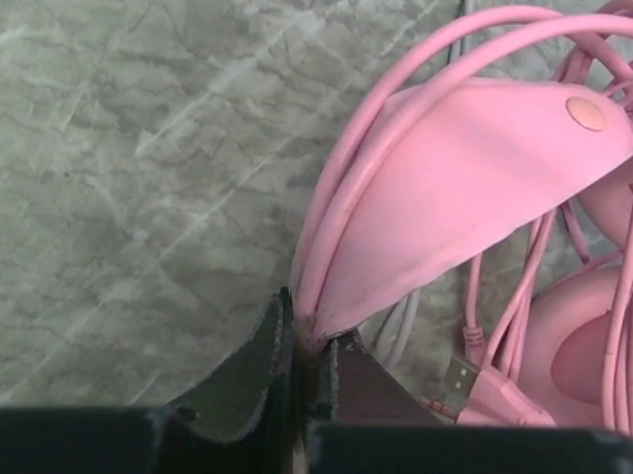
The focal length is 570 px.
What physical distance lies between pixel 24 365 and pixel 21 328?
1.1cm

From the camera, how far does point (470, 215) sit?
123mm

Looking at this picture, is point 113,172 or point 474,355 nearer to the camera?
point 113,172

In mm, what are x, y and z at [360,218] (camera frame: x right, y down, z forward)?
(10, -4, 124)

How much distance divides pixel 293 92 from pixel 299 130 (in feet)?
0.043

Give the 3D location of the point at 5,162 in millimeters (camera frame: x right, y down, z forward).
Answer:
(-84, -20, 157)

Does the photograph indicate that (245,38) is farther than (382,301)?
Yes

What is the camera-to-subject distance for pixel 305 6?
0.194 meters

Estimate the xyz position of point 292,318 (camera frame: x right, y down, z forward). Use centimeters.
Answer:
(-0.5, 1.7, 12.1)

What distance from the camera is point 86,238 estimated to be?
170 mm

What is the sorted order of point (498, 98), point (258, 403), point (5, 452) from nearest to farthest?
point (5, 452) → point (258, 403) → point (498, 98)

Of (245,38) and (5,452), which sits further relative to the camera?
(245,38)

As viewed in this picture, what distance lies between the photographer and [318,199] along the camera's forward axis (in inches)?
5.14

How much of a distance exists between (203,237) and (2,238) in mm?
57

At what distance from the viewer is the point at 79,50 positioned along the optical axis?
0.162 meters

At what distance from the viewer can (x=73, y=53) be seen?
0.161 meters

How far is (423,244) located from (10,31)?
12.2cm

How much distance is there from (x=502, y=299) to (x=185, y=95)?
0.171 m

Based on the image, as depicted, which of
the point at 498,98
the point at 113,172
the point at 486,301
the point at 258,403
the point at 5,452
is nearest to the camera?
the point at 5,452

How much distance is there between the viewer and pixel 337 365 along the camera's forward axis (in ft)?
0.308

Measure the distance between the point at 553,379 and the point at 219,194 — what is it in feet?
0.467

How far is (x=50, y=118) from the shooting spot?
6.35 inches

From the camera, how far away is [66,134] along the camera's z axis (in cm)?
16.4
